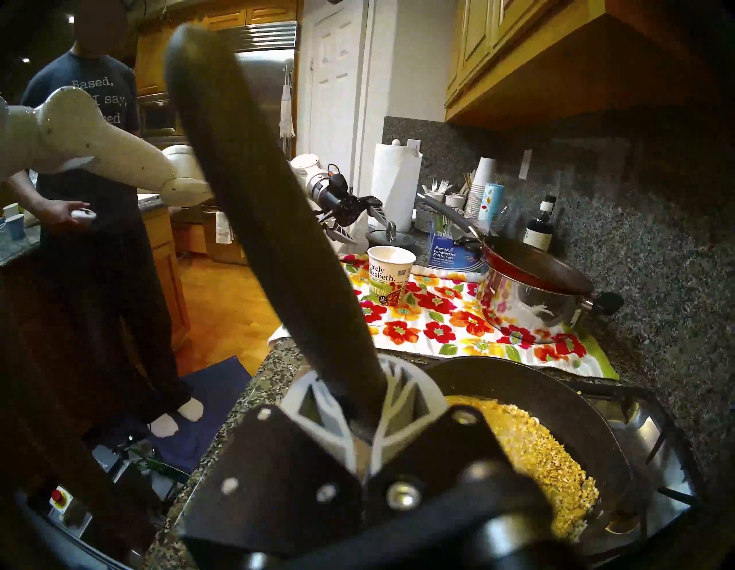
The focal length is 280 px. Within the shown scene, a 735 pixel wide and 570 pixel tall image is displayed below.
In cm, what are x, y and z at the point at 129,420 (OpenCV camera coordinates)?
(-103.0, 60.7, 103.9)

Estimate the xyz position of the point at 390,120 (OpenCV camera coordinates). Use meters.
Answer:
(0.147, -0.847, 1.403)

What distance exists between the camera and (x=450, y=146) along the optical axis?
1.40 m

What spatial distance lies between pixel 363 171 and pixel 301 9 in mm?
1522

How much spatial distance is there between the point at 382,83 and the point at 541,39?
1259 millimetres

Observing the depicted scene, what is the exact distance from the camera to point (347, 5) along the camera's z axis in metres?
1.41

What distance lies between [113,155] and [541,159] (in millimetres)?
1161

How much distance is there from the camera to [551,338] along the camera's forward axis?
449mm

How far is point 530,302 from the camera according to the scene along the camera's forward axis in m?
0.43

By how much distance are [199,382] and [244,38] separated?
2.53 metres

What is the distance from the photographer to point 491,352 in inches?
16.52

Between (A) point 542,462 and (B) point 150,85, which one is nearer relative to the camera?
(A) point 542,462

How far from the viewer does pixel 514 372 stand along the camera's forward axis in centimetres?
21.5

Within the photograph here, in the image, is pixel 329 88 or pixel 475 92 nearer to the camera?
pixel 475 92

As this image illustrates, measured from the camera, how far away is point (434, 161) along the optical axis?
143.8cm

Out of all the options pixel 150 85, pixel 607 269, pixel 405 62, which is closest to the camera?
pixel 607 269

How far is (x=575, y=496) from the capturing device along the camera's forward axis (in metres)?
0.14

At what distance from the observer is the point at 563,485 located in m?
0.15

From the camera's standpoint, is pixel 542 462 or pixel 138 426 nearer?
pixel 542 462

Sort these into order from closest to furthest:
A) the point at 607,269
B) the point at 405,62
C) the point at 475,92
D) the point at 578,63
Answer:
the point at 578,63
the point at 607,269
the point at 475,92
the point at 405,62

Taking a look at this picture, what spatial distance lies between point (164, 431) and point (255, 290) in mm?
1398

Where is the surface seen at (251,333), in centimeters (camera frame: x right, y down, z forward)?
(-73.9, 33.5, 181.5)

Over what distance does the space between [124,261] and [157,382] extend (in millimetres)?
590
